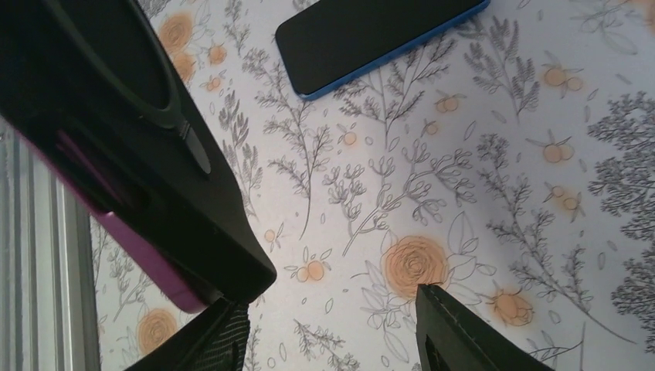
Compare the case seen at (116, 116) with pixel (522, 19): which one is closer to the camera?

The case seen at (116, 116).

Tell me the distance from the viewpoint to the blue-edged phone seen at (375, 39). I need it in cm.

22.8 centimeters.

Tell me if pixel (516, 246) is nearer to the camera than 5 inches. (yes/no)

No.

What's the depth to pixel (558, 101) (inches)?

7.6 inches.

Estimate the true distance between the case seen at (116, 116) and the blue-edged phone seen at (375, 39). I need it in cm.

19.7 centimeters.

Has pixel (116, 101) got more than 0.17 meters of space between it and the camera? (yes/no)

No.

